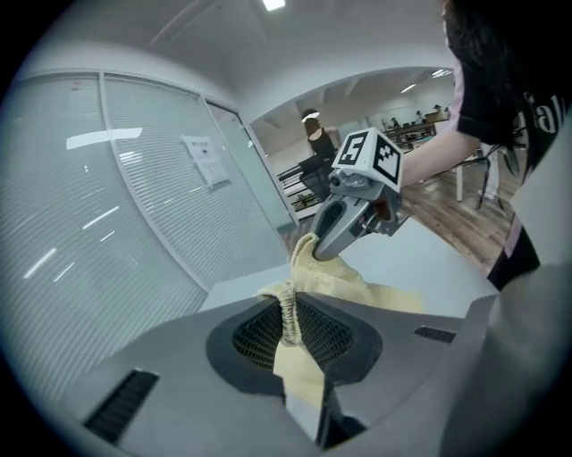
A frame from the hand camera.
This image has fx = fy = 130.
Calculate the distance from the gathered elastic waistband at (289, 314) to pixel (190, 195). I need it in centimeters. Format: JSON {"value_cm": 96.3}
Does the gathered elastic waistband at (289, 314) appear deeper in the image than pixel (208, 199)? Format: JSON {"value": false}
Pixel (247, 160) or pixel (241, 176), farther from camera? Format: JSON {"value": "pixel (247, 160)"}
In terms of depth, which comes first from the camera: pixel (245, 178) or pixel (190, 195)? Format: JSON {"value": "pixel (190, 195)"}
Depth estimate for pixel (358, 122), please. I need it in centimeters. Format: JSON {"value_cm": 308.5}
Find the depth of pixel (206, 176). I need it in centimeters. Format: JSON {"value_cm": 93.4}
